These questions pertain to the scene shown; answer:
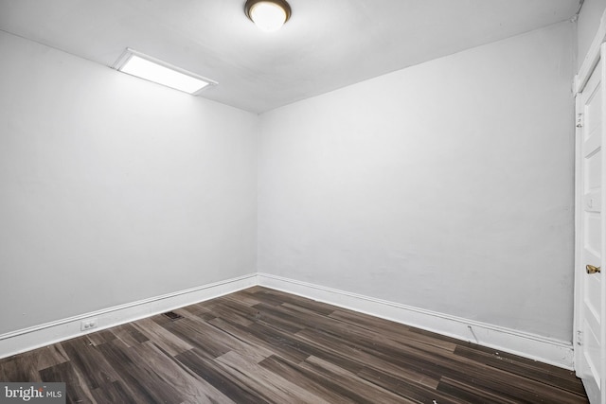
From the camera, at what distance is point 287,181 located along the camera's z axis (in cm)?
415

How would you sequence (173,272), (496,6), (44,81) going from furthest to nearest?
(173,272) → (44,81) → (496,6)

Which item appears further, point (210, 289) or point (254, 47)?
point (210, 289)

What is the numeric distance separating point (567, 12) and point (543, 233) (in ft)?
5.54

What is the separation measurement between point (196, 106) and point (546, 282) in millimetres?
4117

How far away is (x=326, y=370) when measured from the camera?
217cm

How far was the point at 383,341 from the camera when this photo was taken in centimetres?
263

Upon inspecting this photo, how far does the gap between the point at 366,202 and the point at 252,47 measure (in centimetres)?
201

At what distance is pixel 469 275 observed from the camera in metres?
2.63

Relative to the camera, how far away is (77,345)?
99.1 inches

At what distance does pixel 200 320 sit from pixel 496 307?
9.54ft

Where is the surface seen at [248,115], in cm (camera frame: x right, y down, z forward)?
(-85, -134, 440)

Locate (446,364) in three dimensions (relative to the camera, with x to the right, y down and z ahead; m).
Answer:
(1.13, 1.28, 2.22)

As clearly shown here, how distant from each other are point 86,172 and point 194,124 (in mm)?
1357

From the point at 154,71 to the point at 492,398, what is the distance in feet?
13.4

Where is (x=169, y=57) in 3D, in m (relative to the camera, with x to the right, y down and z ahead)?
(-1.32, -1.43, 2.79)

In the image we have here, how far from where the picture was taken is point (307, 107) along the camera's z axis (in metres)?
3.91

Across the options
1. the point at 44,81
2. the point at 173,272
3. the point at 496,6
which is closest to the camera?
the point at 496,6

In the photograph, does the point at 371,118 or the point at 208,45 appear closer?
the point at 208,45

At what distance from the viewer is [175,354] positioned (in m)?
2.39

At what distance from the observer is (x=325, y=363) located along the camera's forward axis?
2.26 meters

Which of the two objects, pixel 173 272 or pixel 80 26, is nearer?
pixel 80 26

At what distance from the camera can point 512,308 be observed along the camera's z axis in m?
2.41
